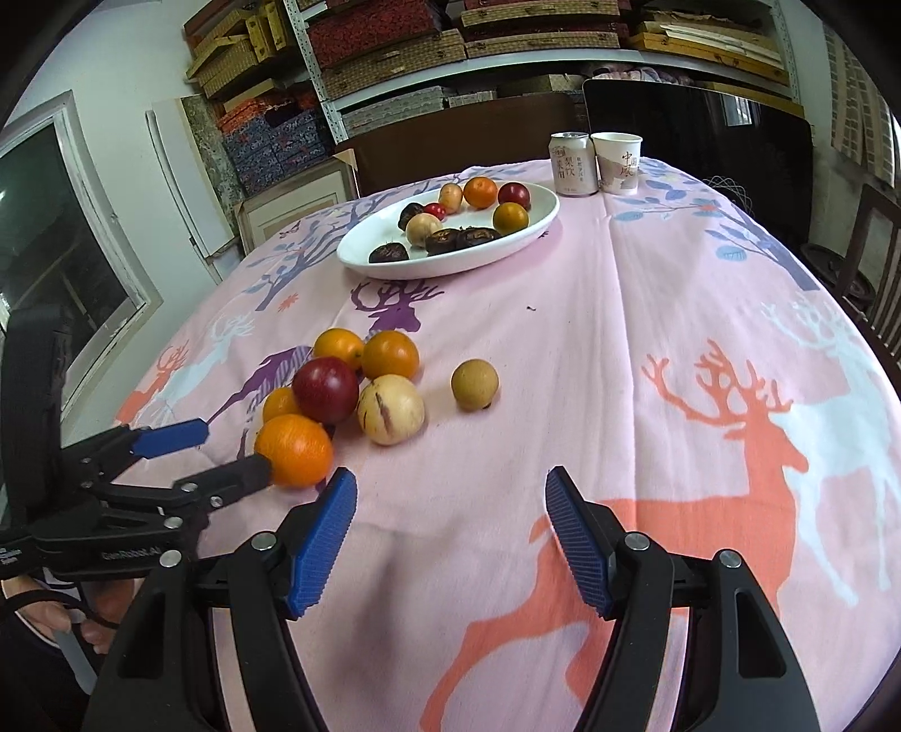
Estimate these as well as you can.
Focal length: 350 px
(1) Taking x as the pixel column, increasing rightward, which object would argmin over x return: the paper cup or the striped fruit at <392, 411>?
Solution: the striped fruit
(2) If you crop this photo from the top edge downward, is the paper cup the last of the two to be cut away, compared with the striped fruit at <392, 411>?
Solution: no
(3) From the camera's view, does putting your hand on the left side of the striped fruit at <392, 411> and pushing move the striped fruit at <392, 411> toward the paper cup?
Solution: yes
